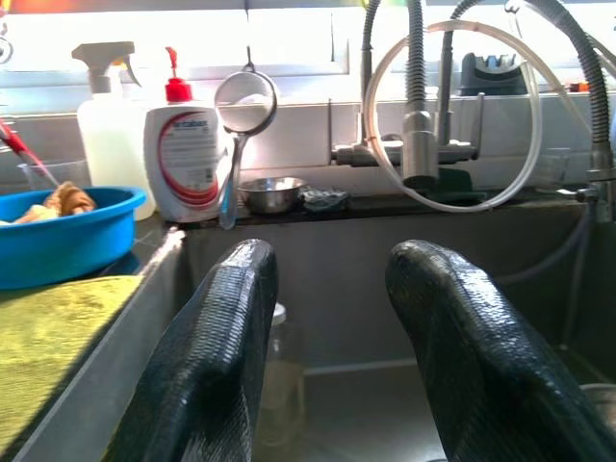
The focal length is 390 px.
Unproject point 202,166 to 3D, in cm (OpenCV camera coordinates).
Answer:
(-11.4, -6.6, 41.0)

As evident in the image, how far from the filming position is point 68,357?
194mm

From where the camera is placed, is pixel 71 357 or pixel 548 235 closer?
pixel 71 357

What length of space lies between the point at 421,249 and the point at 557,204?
1.486ft

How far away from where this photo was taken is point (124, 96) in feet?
1.338

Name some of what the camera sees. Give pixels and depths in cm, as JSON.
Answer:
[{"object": "bottle", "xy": [282, 379], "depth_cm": 37.3}]

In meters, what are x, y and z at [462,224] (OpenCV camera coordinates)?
(0.179, -0.005, 0.451)

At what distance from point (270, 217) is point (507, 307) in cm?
38.0

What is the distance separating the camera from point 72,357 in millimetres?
195

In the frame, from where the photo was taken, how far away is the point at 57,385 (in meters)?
0.176

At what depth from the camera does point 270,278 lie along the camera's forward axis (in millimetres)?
95

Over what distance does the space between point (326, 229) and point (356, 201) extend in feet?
0.178

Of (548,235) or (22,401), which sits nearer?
(22,401)

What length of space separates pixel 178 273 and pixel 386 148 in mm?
261

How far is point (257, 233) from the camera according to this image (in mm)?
431

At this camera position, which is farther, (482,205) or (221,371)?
(482,205)

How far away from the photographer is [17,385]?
173 mm

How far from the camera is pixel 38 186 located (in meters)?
0.427
